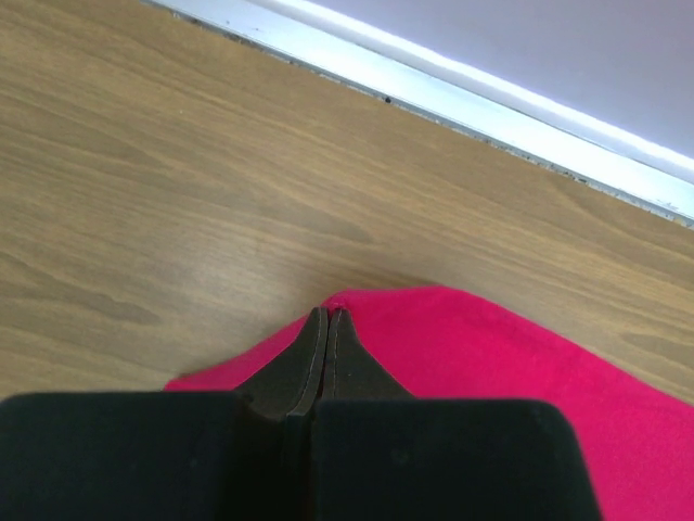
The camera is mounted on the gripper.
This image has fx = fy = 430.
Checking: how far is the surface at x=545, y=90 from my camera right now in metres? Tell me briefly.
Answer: It's about 0.231 m away.
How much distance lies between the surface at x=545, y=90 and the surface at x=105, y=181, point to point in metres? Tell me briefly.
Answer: My estimate is 0.238 m.
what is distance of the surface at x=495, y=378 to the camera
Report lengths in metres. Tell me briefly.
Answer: It's roughly 0.222 m from the lens.
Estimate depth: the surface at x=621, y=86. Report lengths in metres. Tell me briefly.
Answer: 0.207 m from the camera.
